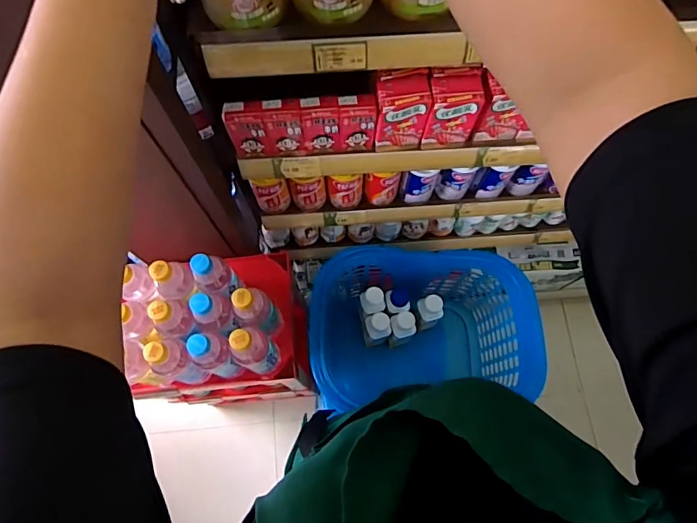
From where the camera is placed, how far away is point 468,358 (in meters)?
1.078

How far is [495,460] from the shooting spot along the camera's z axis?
0.239 m

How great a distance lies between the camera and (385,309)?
0.989 metres

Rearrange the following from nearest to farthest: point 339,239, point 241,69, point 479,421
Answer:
point 479,421
point 241,69
point 339,239

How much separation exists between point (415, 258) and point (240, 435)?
2.635 feet

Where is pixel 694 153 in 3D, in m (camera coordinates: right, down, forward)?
(0.153, -0.048, 0.205)

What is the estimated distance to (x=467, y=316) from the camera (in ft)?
3.531

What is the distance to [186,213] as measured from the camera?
0.844 meters

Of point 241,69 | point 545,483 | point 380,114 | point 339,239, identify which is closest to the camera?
point 545,483

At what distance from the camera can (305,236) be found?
1.020 meters

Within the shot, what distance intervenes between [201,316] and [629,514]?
0.601 m

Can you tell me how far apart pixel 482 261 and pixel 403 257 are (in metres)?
0.157

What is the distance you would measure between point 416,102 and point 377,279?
481 millimetres

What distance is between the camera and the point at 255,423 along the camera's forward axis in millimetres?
1390

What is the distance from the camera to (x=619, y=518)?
0.703ft

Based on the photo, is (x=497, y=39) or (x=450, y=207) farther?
(x=450, y=207)

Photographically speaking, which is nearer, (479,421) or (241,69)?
(479,421)

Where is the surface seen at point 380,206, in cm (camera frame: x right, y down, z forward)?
(6.2, -10.3, 87.6)

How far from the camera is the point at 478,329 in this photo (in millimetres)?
1059

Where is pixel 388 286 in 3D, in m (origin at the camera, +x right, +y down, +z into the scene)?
(0.087, 0.055, 1.008)

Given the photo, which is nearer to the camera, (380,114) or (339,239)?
(380,114)

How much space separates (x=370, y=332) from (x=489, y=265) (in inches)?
10.90

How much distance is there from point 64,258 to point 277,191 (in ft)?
1.872
